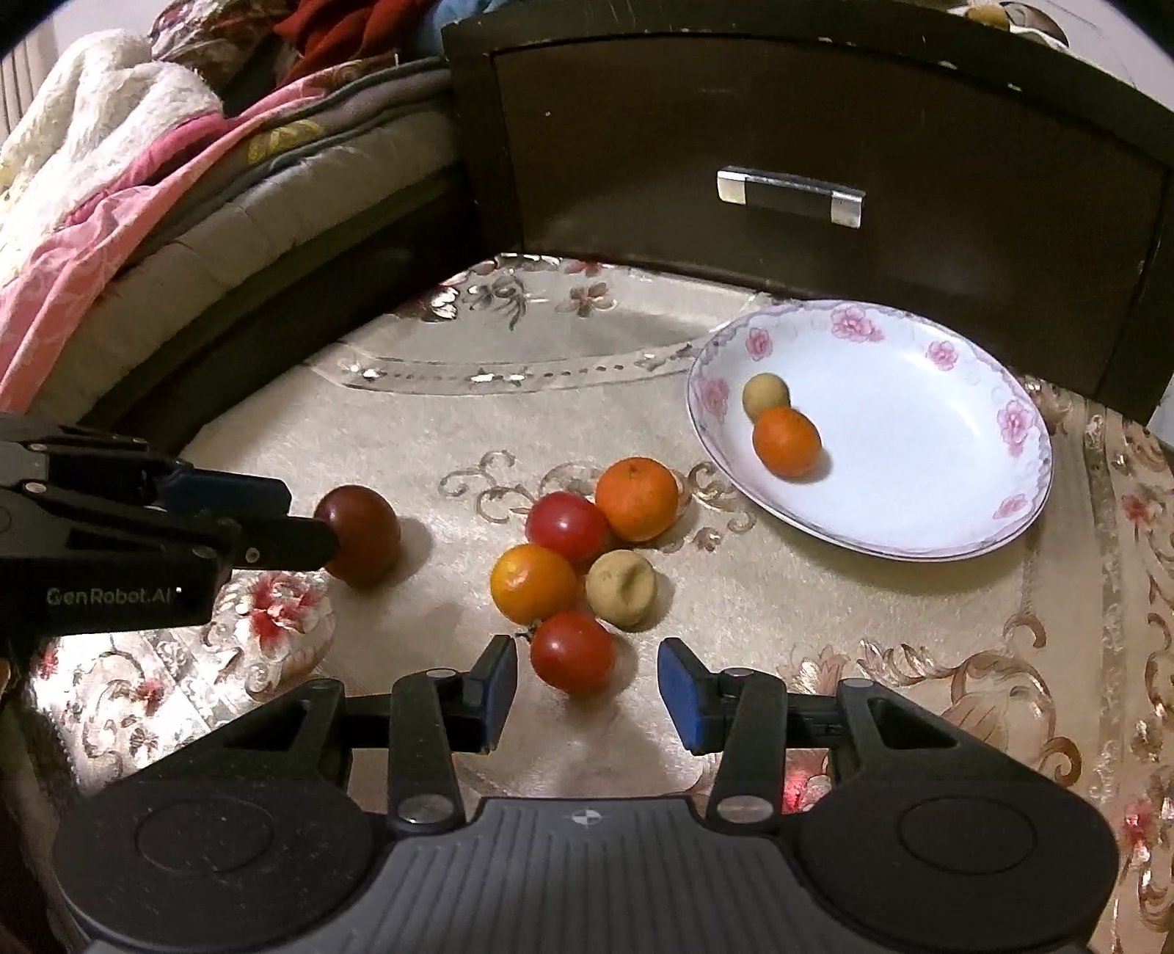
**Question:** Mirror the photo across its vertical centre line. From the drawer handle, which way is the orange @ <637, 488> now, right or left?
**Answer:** right

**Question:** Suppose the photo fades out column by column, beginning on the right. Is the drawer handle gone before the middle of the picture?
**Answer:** yes

